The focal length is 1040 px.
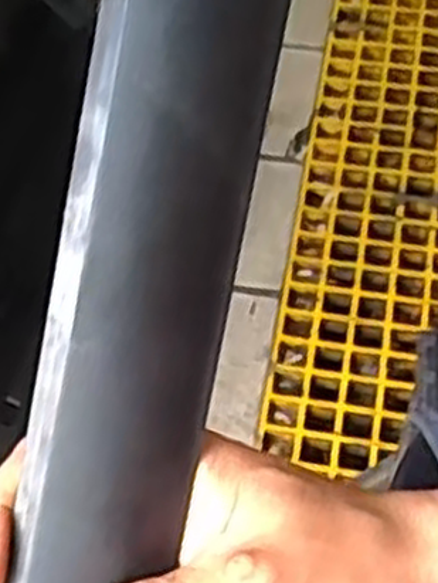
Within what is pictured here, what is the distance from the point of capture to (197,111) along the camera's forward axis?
0.316 metres

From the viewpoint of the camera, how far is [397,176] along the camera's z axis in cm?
130.7

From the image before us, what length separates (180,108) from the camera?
314 mm

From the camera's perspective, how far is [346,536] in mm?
319

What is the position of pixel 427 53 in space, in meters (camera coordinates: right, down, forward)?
(0.271, -0.309, 1.450)

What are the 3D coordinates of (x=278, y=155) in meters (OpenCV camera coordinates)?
(0.072, -0.166, 1.333)

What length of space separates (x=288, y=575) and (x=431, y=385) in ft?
2.695

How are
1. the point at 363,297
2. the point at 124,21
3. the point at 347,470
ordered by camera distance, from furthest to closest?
the point at 363,297 > the point at 347,470 > the point at 124,21

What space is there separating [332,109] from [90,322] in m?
1.108

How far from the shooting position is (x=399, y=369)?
3.692ft

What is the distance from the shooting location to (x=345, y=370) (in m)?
1.123

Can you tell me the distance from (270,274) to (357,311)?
0.109m

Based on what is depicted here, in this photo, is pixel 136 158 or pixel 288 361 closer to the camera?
pixel 136 158

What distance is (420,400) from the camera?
1.099 meters

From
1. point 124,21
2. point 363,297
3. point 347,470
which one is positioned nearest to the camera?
point 124,21

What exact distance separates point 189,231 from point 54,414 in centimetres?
6.9

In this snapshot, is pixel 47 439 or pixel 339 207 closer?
pixel 47 439

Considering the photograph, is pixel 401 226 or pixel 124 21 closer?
pixel 124 21

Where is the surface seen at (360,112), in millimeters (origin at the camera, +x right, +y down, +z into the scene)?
(177, -223, 1377)

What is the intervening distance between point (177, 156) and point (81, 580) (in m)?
0.132

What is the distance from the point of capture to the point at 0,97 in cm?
112.9

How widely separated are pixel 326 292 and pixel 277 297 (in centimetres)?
5.6

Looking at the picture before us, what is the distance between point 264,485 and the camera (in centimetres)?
32.3
